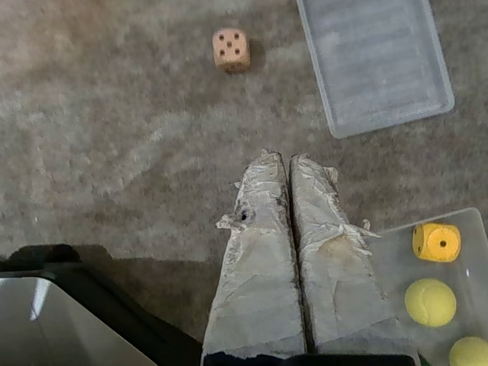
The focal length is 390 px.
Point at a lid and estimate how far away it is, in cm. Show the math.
Pixel: (372, 49)
Edge pixels: (311, 56), (435, 25)
Span in the image = sqrt((435 - 311)**2 + (56 - 25)**2) = 128 px
Actual span ~ 18.9 cm
Depth = focal length * actual span / span in the image = 390 * 18.9 / 128 = 57.6 cm
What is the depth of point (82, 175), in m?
0.62
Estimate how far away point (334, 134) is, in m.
0.59
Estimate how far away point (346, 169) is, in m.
0.59
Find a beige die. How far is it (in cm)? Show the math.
Pixel: (231, 49)
Edge pixels: (229, 28), (233, 72)
Span in the image = sqrt((233 - 229)**2 + (72 - 28)**2) = 44 px
Actual span ~ 6.1 cm
Depth = focal length * actual span / span in the image = 390 * 6.1 / 44 = 54.1 cm
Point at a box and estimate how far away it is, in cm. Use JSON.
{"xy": [477, 256], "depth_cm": 53.0}
